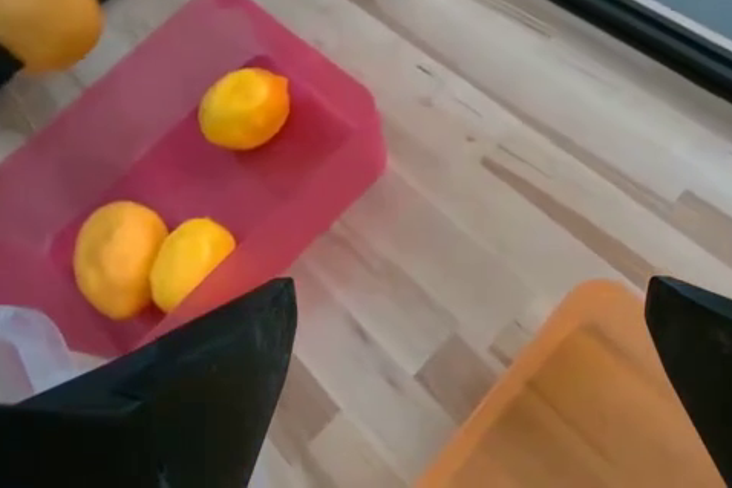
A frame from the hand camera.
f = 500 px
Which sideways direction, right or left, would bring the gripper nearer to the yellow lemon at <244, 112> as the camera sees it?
left
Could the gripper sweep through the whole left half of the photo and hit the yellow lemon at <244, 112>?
yes
